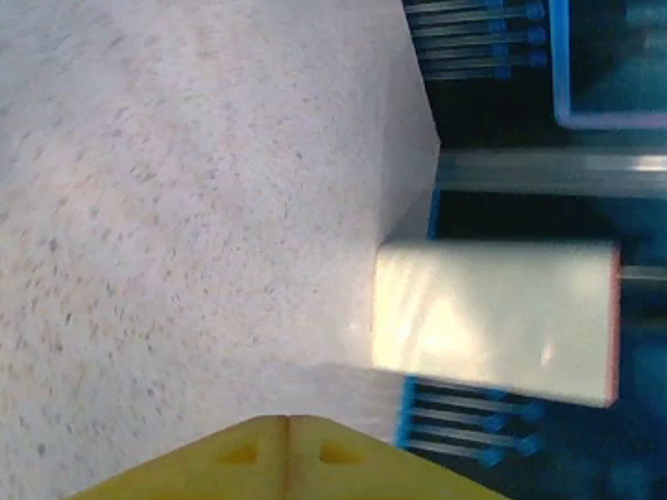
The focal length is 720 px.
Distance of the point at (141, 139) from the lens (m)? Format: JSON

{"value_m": 0.305}

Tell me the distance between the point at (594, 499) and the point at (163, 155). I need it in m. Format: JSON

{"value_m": 0.636}

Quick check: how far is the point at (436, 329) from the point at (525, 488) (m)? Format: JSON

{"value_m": 0.255}

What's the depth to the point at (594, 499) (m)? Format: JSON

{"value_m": 0.771}

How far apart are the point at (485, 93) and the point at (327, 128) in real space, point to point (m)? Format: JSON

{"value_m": 0.386}

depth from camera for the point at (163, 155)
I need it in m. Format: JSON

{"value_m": 0.322}

